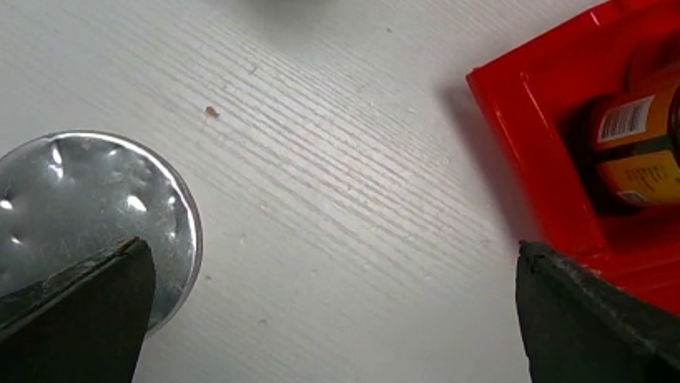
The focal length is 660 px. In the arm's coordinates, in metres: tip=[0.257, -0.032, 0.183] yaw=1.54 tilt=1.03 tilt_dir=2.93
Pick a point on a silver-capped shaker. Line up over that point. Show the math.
Silver-capped shaker: at (68, 212)
Where the gripper would land: (240, 257)
Gap right in the picture ≈ -0.060 m
Gap up in the picture ≈ 0.010 m
Picture right, in the arm's axes = (cos(yaw), sin(yaw)) = (cos(1.54), sin(1.54)) = (0.031, 1.000)
Picture up, in the arm's axes = (-sin(yaw), cos(yaw)) = (-1.000, 0.031)
Move = gap right × picture right + gap up × picture up = -0.060 × (0.031, 1.000) + 0.010 × (-1.000, 0.031) = (-0.012, -0.060) m
New position = tip + move = (0.257, -0.032) + (-0.012, -0.060) = (0.245, -0.092) m
Distance to move = √((-0.012)² + (-0.060)²) = 0.061 m
Lined up already (within 0.02 m)? 0.061 ≥ 0.02, so no
